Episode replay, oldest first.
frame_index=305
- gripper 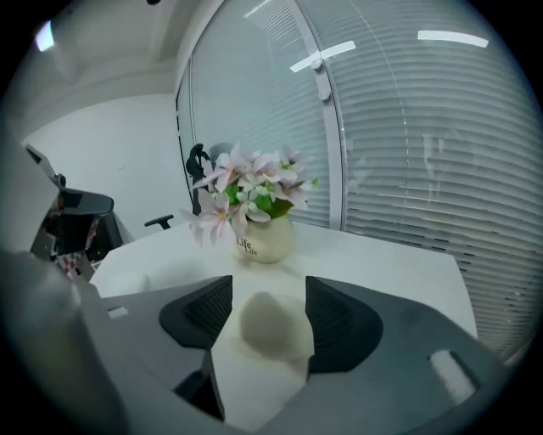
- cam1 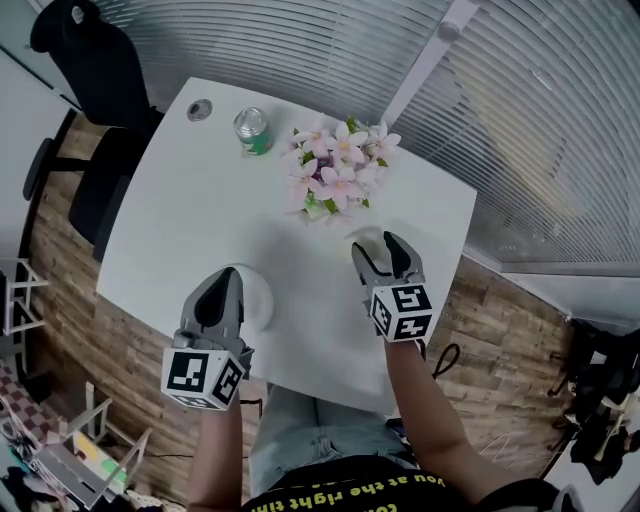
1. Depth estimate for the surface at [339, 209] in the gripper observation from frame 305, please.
The camera sees the surface at [339, 209] in the gripper observation from frame 305 at a depth of 315 mm.
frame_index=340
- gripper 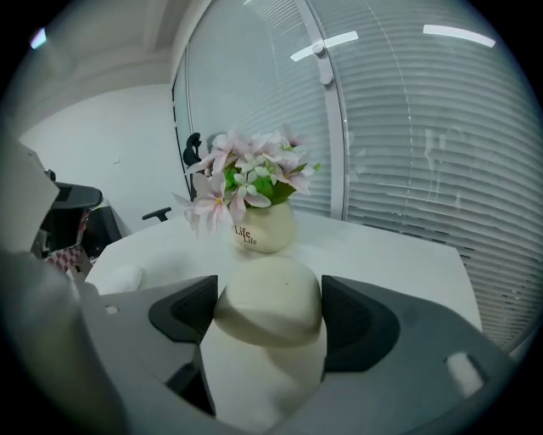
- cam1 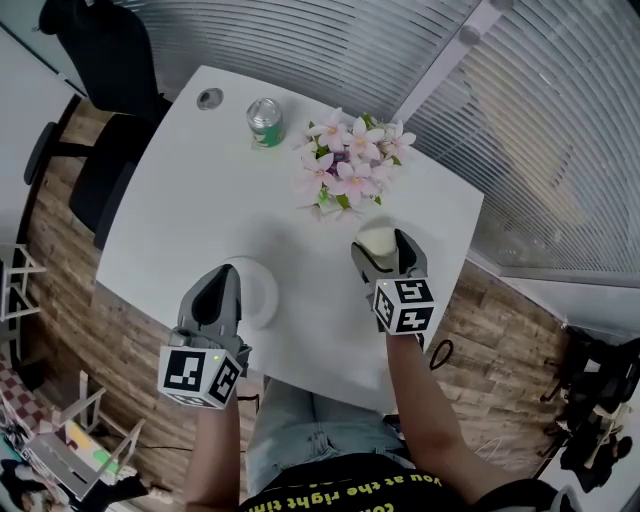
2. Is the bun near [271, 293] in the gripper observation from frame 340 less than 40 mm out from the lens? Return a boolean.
False
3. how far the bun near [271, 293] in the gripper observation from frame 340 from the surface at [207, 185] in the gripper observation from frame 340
Measured in 3D, the distance from the bun near [271, 293] in the gripper observation from frame 340 to the surface at [207, 185] in the gripper observation from frame 340 is 120 mm.
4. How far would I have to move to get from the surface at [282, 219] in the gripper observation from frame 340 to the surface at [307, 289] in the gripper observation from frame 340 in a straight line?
The 3D distance between the surface at [282, 219] in the gripper observation from frame 340 and the surface at [307, 289] in the gripper observation from frame 340 comes to 136 mm.
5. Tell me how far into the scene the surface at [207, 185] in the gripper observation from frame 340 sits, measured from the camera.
In camera coordinates, the surface at [207, 185] in the gripper observation from frame 340 has a depth of 128 mm.
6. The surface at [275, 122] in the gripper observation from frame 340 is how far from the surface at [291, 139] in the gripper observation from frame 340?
The straight-line distance between the surface at [291, 139] in the gripper observation from frame 340 and the surface at [275, 122] in the gripper observation from frame 340 is 296 mm.
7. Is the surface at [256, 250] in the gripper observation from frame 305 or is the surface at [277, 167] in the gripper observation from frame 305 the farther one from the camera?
Of the surface at [256, 250] in the gripper observation from frame 305 and the surface at [277, 167] in the gripper observation from frame 305, the more remote from the camera is the surface at [256, 250] in the gripper observation from frame 305.
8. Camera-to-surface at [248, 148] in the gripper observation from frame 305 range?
The camera is separated from the surface at [248, 148] in the gripper observation from frame 305 by 529 mm.
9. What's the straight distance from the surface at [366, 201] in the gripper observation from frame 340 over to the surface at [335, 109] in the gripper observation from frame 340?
The surface at [366, 201] in the gripper observation from frame 340 and the surface at [335, 109] in the gripper observation from frame 340 are 236 mm apart.
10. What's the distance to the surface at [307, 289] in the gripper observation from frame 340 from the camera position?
The surface at [307, 289] in the gripper observation from frame 340 lies at roughly 71 mm from the camera.
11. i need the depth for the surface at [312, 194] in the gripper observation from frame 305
Seen from the camera, the surface at [312, 194] in the gripper observation from frame 305 lies at a depth of 391 mm.
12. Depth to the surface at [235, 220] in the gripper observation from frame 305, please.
The z-distance from the camera to the surface at [235, 220] in the gripper observation from frame 305 is 155 mm.
